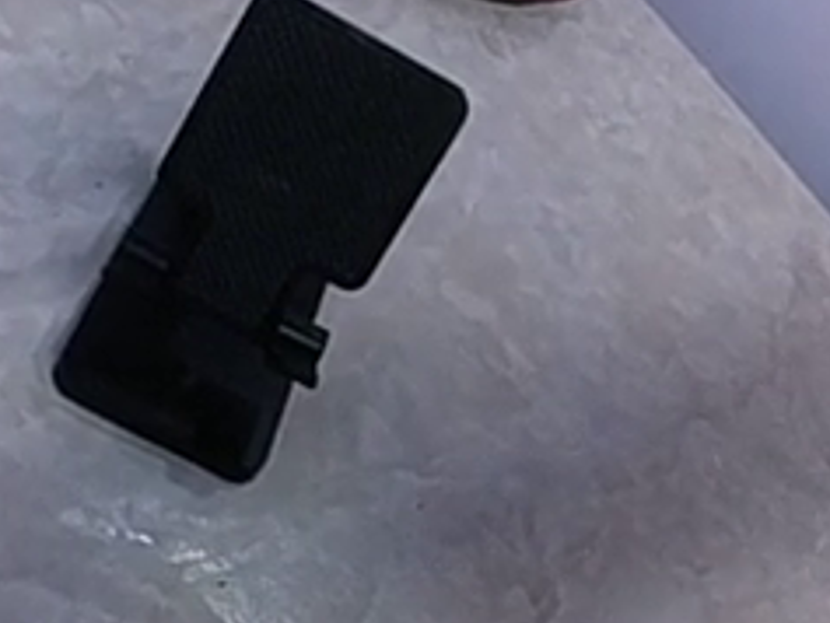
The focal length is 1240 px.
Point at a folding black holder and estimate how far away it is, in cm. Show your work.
Pixel: (313, 141)
Endpoints: (146, 438), (370, 38)
Span in pixels = sqrt((370 - 146)^2 + (438 - 38)^2) = 458 px
True span: about 13.5 cm
Depth = focal length * true span / span in pixels = 1240 * 13.5 / 458 = 36.6 cm
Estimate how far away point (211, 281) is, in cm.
35.6
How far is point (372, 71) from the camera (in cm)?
34.0
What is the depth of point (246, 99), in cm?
34.2
